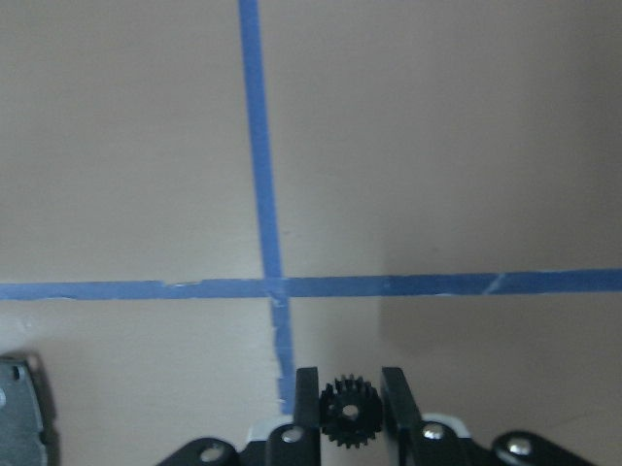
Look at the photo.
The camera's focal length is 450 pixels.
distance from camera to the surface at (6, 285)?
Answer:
Roughly 10.5 inches from the viewpoint.
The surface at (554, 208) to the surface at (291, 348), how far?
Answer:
They're about 5.5 inches apart.
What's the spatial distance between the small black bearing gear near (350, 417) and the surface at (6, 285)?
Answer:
Around 9.0 inches, point to point.
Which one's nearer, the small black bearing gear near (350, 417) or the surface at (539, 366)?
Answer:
Should be the small black bearing gear near (350, 417).
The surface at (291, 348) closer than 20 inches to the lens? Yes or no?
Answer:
Yes.
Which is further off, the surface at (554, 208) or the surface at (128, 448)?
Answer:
The surface at (128, 448) is more distant.
